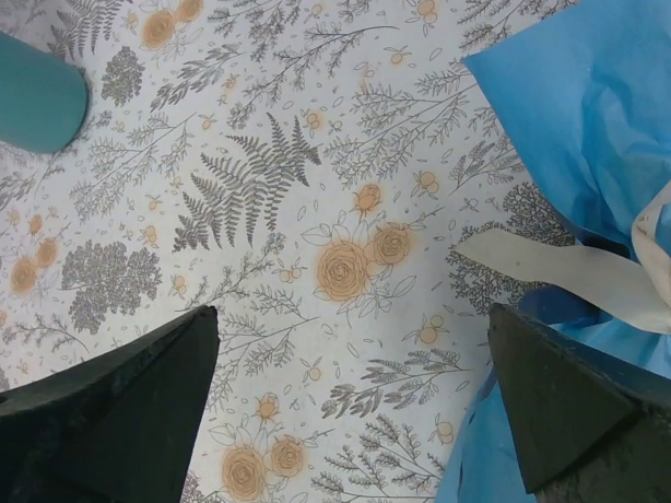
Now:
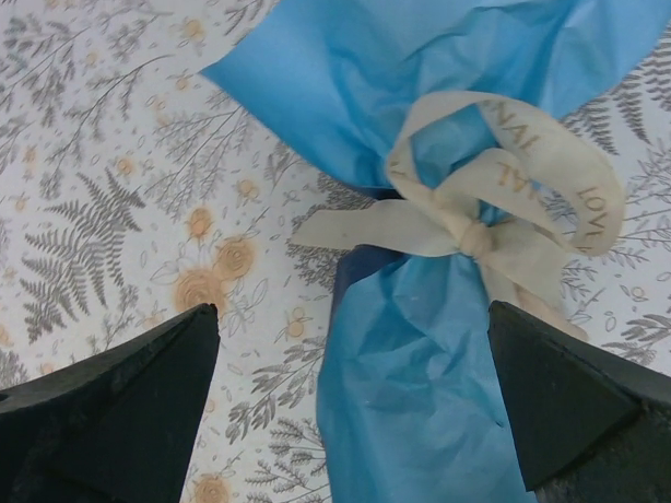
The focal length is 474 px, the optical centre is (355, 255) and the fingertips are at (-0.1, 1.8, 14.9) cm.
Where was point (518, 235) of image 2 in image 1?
out of view
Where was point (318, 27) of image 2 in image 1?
[590, 47]
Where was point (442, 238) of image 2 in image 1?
[659, 314]
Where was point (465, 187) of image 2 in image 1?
out of view
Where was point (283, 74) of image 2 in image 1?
[536, 84]
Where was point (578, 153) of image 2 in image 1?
out of view
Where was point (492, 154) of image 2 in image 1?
out of view
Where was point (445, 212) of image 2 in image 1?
out of view
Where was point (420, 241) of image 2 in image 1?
[631, 307]
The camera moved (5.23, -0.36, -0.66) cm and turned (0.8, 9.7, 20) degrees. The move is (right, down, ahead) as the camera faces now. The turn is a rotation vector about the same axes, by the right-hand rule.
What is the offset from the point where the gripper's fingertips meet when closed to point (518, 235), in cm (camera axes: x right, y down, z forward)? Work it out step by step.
Same point in image 1: out of view, so can't triangulate
Depth by eye ≈ 20.9 cm
Right of the camera = (x − centre x) × depth ÷ focal length = (518 − 355) × 20.9 ÷ 474 = 7.2 cm
Down from the camera = (y − centre y) × depth ÷ focal length = (235 − 255) × 20.9 ÷ 474 = -0.9 cm
Offset = (right, down, depth) − fingertips = (7.2, -0.9, 20.9) − (-0.1, 1.8, 14.9) = (7.3, -2.7, 6.0) cm
Between the fingers? no
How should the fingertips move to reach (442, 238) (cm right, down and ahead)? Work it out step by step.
Same point in image 1: (659, 314)
Lens distortion: small
Without the rotation = (659, 314) rotated by (-0.8, -9.7, -20) degrees = (560, 230)
Parallax in x = 560 − 442 = 118 px
Pixels from centre = 560 − 355 = 205 px
Depth = (focal length × move right − pixels from centre × move ahead) ÷ parallax = (474 × 5.23 − 205 × (-0.66)) ÷ 118 = (2479.02 − (-135.3)) ÷ 118 = 2614.32 ÷ 118 = 22.2 cm
Right of the camera = (x − centre x) × depth ÷ focal length = (442 − 355) × 22.2 ÷ 474 = 4.1 cm
Down from the camera = (y − centre y) × depth ÷ focal length = (238 − 255) × 22.2 ÷ 474 = -0.8 cm
Offset = (right, down, depth) − fingertips = (4.1, -0.8, 22.2) − (-0.1, 1.8, 14.9) = (4.2, -2.6, 7.3) cm
Between the fingers? no
